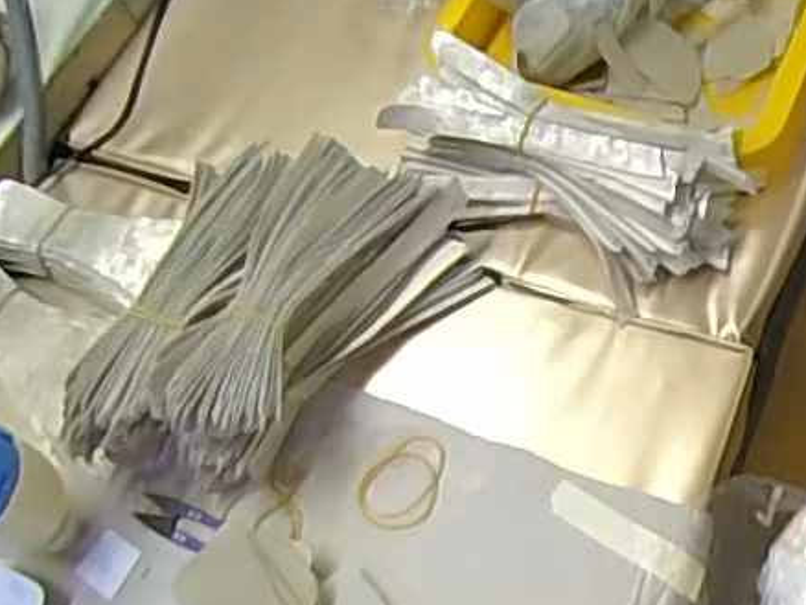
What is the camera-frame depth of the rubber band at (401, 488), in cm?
60.8
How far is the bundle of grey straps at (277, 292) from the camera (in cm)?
61.9
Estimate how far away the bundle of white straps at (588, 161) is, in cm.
66.0
